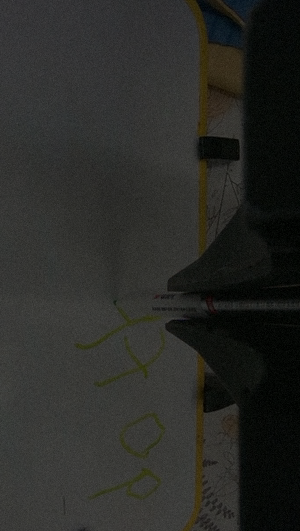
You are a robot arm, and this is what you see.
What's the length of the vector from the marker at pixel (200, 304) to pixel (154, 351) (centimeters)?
About 12.1 cm, straight-line.
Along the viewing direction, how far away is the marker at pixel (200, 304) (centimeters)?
I'd estimate 11.7 cm.
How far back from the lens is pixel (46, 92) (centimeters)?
Close to 18.0 cm.
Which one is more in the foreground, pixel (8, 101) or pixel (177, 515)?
Pixel (8, 101) sits closer.
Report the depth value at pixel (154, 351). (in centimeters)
Roughly 23.0 cm.
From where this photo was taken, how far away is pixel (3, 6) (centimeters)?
Depth: 16.7 cm.
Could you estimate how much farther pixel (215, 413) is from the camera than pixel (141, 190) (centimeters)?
Looks like 5.9 cm.
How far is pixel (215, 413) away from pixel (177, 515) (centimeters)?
Roughly 7.5 cm.
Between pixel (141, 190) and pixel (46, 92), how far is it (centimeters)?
6.8 cm
